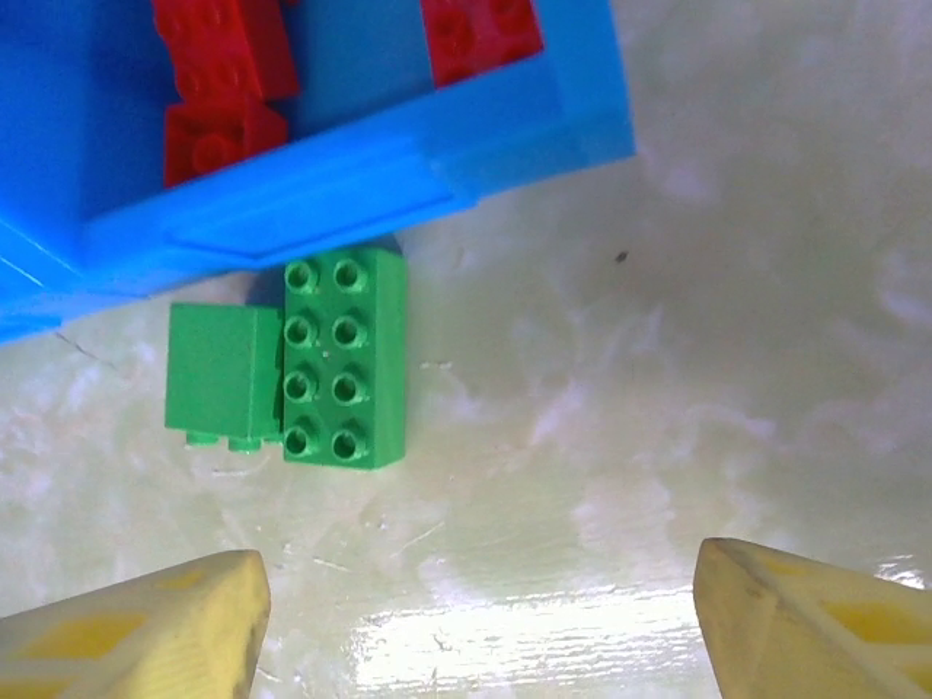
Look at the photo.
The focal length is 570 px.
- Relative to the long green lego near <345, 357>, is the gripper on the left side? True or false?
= False.
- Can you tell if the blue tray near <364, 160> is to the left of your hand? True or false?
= True.
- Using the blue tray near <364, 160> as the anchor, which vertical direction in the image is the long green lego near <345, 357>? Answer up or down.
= down
